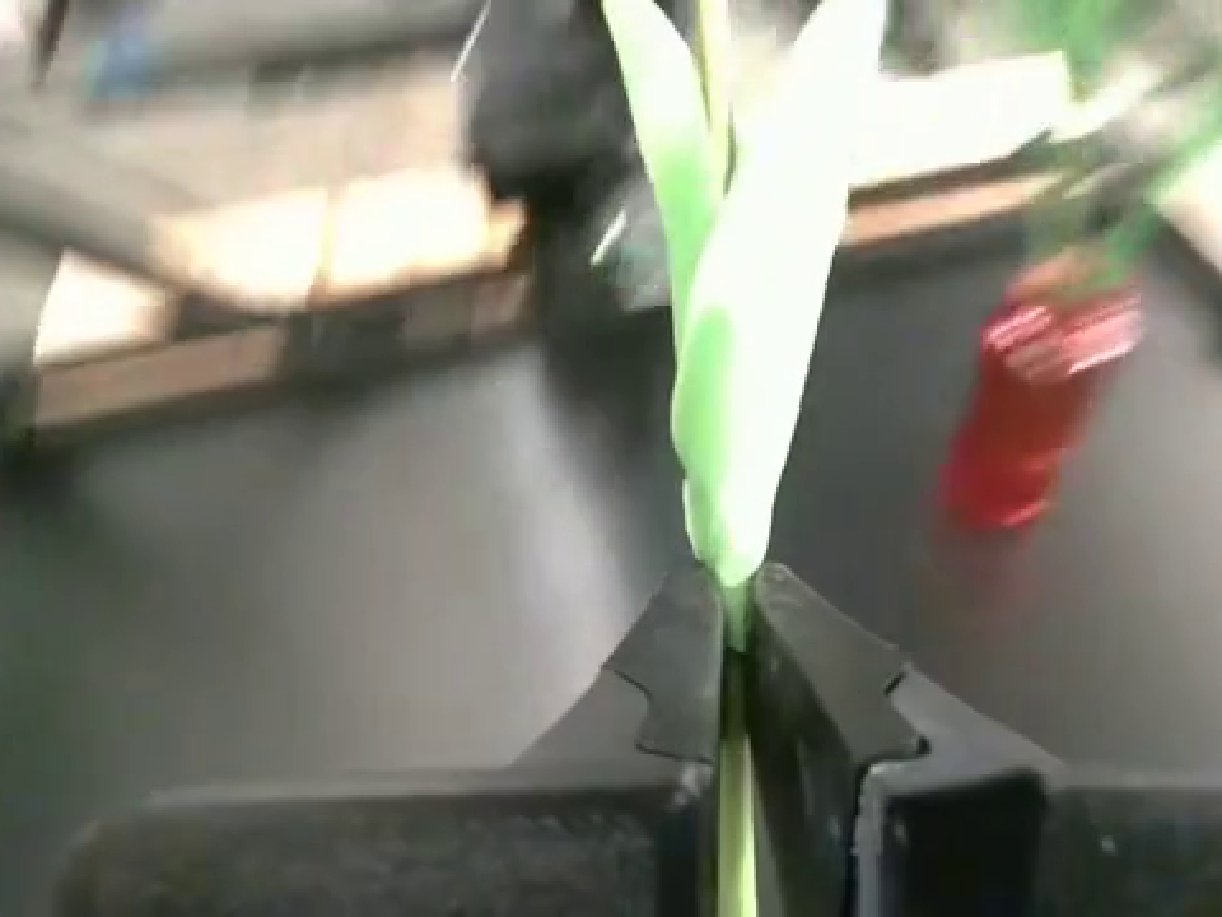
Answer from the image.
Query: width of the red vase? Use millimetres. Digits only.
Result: 49
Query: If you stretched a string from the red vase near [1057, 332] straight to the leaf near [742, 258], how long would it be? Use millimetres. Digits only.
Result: 259
